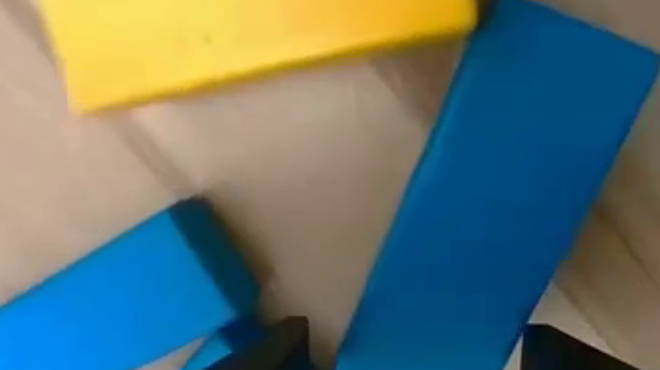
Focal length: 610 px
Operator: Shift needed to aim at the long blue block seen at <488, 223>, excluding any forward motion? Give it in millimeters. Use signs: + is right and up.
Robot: [9, 26]
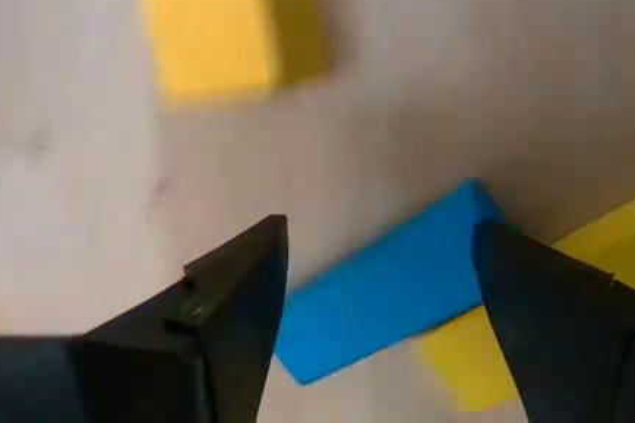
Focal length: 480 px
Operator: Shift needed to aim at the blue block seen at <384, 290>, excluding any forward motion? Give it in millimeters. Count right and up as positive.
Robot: [0, -14]
